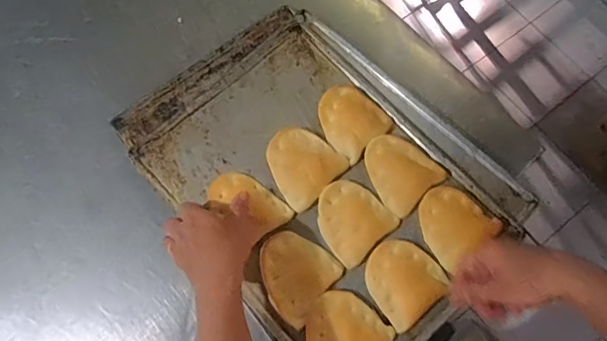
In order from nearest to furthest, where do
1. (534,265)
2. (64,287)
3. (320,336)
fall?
(534,265), (320,336), (64,287)

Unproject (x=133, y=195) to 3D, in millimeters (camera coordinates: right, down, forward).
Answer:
(-245, 36, 668)

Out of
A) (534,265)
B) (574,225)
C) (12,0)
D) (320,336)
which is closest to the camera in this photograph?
(534,265)

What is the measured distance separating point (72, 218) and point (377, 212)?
42.6cm

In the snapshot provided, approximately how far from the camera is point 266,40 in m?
0.705

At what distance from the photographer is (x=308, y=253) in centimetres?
59.0

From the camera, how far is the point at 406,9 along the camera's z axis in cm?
175.3

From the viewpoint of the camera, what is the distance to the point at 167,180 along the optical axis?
633 millimetres

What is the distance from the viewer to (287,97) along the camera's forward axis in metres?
0.670

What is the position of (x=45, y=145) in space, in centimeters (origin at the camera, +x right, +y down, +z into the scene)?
(-37.8, -3.6, 68.2)

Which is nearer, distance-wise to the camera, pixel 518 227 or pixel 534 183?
pixel 518 227

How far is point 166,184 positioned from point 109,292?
0.158 metres

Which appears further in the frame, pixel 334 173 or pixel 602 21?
pixel 602 21

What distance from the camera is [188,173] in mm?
636

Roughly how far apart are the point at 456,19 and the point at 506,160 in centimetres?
66.7

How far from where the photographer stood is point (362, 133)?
2.108 feet

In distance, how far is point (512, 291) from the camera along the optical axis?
473 millimetres

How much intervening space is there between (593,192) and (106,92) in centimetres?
151.1

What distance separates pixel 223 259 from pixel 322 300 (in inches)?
5.85

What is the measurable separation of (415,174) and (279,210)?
19.0 centimetres

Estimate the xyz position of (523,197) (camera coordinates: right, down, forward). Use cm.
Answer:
(30.3, 3.8, 62.1)

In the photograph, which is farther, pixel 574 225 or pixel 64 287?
pixel 574 225

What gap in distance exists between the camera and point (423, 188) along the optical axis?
613mm
